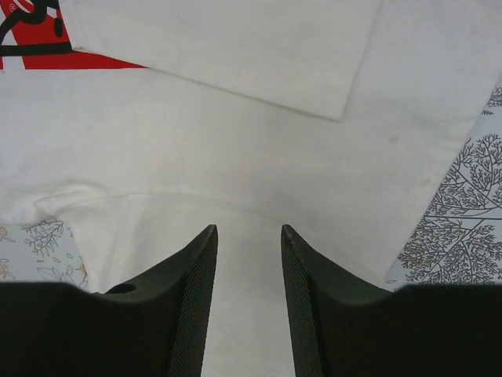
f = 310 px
<question>teleop check: sideways distance from claw to the cloth near (285, 53)? Reply in plain English.</question>
<answer>For the cloth near (285, 53): 2.0 cm right.</answer>
<question>How far is the cloth near (285, 53) beyond where the jaws currently end, along the gripper axis? Reply in plain English.</question>
<answer>It's 9.4 cm.</answer>
